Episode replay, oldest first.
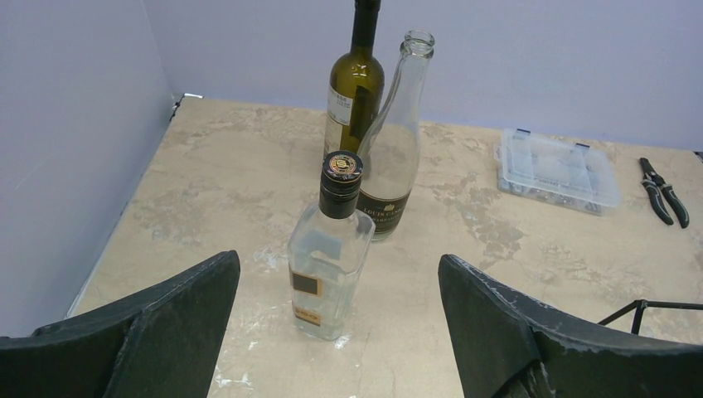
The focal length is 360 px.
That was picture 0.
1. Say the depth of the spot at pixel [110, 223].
53.6 centimetres
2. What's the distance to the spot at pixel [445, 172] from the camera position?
65.6 centimetres
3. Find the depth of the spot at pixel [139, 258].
48.0 centimetres
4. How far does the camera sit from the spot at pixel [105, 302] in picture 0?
43.9 centimetres
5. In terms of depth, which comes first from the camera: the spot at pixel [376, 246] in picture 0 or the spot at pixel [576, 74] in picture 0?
the spot at pixel [376, 246] in picture 0
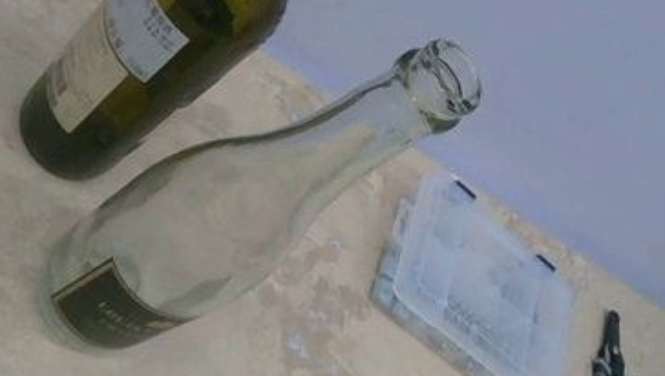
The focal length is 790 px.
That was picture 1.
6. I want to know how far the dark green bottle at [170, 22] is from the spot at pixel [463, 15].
32.7 centimetres
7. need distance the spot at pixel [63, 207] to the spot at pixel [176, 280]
16.1 centimetres
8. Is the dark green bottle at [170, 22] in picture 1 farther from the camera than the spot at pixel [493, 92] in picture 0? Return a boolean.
false
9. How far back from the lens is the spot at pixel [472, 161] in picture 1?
79.8 centimetres
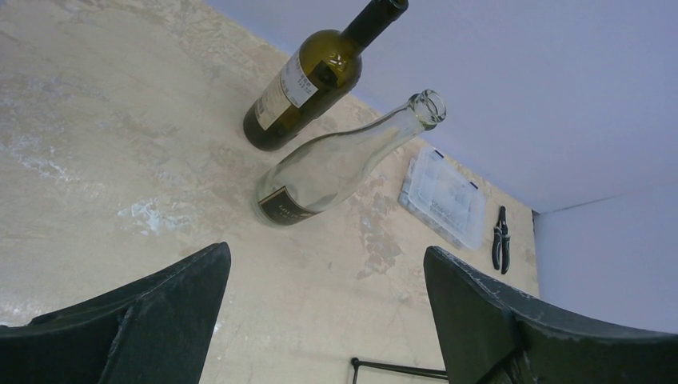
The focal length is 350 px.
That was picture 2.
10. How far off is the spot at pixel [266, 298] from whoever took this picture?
46.1 centimetres
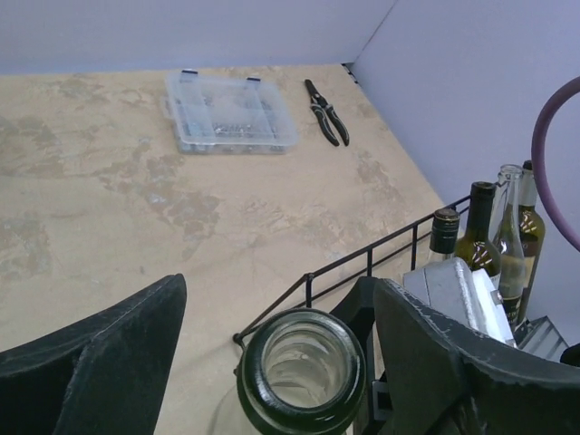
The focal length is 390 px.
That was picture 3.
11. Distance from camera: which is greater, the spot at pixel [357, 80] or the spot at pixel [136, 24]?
the spot at pixel [357, 80]
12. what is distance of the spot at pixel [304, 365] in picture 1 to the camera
58.8 centimetres
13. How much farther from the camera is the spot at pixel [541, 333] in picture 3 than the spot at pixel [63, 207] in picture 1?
26.5 centimetres
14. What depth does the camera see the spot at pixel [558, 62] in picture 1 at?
68.7 centimetres
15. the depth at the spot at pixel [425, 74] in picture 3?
85.9 centimetres
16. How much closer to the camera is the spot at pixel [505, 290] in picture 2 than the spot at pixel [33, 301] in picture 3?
32.5 centimetres
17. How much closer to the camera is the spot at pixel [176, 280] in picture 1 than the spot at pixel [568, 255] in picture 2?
52.5 centimetres
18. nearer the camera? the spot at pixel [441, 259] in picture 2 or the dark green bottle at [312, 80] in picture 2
the spot at pixel [441, 259] in picture 2
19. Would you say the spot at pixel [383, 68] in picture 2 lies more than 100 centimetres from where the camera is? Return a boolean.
false
